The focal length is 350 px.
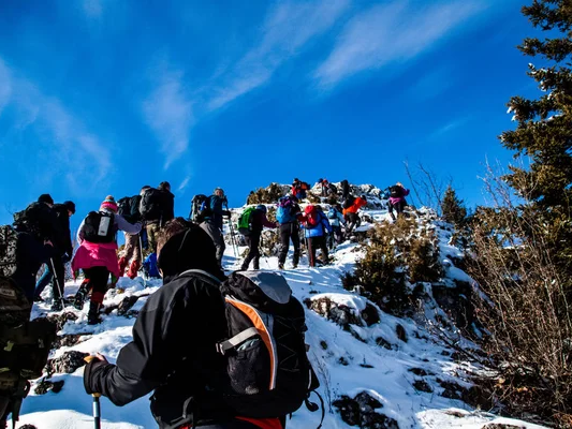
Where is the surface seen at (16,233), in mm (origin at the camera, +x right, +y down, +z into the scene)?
(-3503, 245, 4666)

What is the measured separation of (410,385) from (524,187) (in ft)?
12.5

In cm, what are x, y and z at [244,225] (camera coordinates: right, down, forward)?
(-107, 29, 906)

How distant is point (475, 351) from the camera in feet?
20.5

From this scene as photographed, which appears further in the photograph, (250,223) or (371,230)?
(371,230)

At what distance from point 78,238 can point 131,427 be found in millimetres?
3341

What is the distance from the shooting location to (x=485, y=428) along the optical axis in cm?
435

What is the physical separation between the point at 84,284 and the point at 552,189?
31.0ft

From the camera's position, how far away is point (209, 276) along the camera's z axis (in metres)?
1.97

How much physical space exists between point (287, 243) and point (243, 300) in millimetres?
8417

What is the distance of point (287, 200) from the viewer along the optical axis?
392 inches

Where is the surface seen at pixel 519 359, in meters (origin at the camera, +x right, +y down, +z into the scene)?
(3.43, 2.13, 5.13)

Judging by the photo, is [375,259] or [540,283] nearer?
[540,283]

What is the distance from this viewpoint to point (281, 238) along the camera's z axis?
10082 millimetres

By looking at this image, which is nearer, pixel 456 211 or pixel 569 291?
pixel 569 291

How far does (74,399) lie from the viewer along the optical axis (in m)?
4.02

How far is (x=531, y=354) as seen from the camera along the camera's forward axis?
5073 mm

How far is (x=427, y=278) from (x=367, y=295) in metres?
2.22

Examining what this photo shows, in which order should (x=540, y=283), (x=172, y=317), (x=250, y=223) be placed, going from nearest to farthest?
(x=172, y=317) → (x=540, y=283) → (x=250, y=223)

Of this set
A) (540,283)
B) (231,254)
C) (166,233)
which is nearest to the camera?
(166,233)

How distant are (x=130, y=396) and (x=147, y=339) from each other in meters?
0.33

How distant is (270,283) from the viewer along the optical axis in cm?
182

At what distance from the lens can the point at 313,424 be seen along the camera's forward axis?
4.78 m
